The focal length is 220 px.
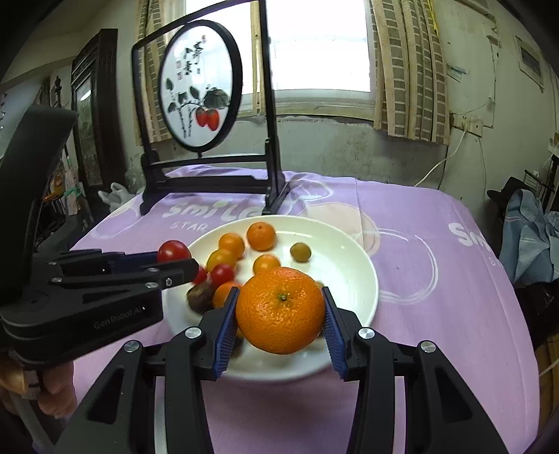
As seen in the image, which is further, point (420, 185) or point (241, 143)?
point (241, 143)

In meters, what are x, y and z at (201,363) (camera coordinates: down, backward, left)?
(0.044, -0.062, 0.028)

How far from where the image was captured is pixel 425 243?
0.295 meters

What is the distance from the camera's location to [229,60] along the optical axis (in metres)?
0.255

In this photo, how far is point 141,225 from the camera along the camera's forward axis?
41.2 centimetres

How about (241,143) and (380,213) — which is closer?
(380,213)

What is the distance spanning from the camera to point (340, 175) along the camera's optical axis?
3.301 ft

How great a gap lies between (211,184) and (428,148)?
94.8 cm

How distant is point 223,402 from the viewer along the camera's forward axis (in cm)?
15.5

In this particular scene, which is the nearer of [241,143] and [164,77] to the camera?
[164,77]

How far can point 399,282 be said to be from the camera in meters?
0.247

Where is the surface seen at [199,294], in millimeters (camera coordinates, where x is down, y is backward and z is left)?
(65, -229, 93)

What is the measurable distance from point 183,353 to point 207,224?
34.7cm

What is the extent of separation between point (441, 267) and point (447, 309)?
0.251 feet

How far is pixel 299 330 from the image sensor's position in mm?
89

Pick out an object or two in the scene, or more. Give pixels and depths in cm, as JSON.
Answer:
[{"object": "orange mandarin", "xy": [280, 309], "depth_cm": 9.0}, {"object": "tomato", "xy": [173, 250], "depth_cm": 15.0}]

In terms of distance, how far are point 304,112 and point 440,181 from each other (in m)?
0.736

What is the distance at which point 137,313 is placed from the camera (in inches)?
2.84
